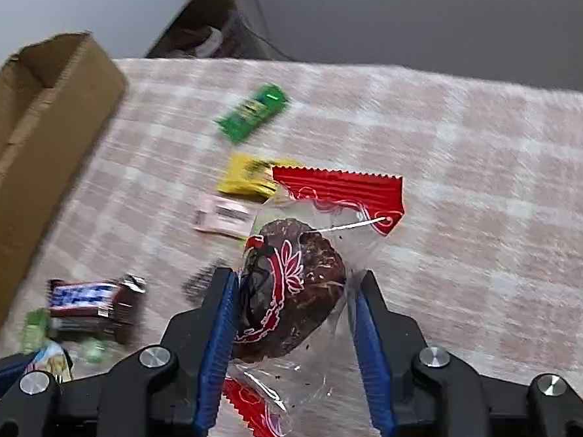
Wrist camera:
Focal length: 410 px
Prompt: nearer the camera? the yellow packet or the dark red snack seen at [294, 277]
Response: dark red snack

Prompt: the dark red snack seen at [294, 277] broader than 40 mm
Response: No

